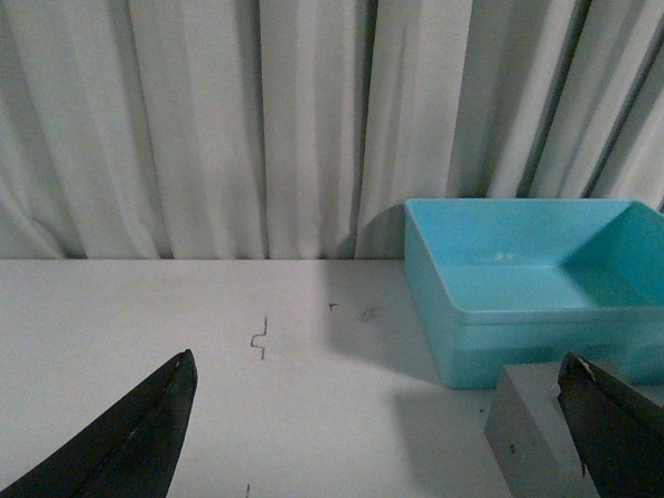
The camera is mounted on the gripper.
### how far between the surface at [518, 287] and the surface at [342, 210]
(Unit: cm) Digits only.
25.3

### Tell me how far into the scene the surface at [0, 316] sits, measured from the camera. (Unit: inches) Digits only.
20.5

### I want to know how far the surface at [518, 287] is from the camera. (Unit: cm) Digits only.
58.6

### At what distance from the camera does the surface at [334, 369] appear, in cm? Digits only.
45.7

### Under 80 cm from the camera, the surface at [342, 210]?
yes

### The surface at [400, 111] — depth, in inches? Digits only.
20.2

